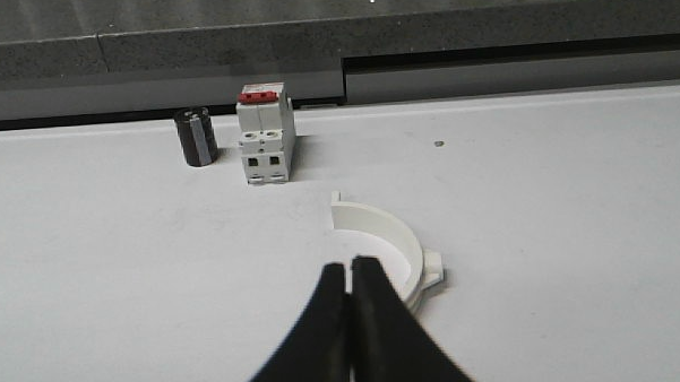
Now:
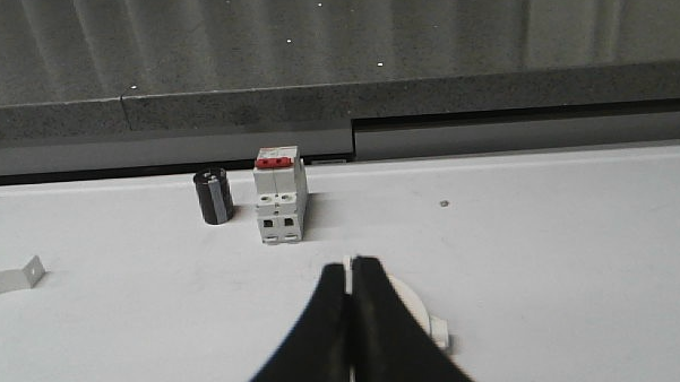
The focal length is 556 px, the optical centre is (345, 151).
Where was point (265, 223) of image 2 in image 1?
[249, 161]
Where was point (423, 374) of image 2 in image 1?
on the gripper
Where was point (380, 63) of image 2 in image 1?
[372, 0]
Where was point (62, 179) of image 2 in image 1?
[39, 125]
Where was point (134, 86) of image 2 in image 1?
[111, 24]
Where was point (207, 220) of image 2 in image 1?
[189, 163]
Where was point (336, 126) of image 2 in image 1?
[326, 66]
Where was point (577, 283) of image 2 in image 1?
[578, 217]
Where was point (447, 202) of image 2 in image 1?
[442, 142]
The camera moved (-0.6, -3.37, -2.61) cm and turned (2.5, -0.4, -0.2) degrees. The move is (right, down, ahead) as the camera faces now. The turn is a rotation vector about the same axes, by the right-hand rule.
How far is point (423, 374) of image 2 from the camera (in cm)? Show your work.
In image 1: it moves with the camera, so can't triangulate
Depth by eye ≈ 7.3 cm
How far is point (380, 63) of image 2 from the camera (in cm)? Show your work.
In image 1: (372, 0)
Lens distortion: small
Corrected for the turn = (372, 0) rotated by (-2.5, 0.4, 0.2) degrees = (376, 26)
Disparity in y = 26 − 63 = -37 px
Pixels from centre = 26 − 151 = -125 px
Depth = (focal length × move down − pixels from centre × move ahead) ÷ disparity = (556 × (-3.37) − (-125) × (-2.61)) ÷ (-37) = (-1873.72 − 326.25) ÷ (-37) = -2199.97 ÷ (-37) = 59.5 cm
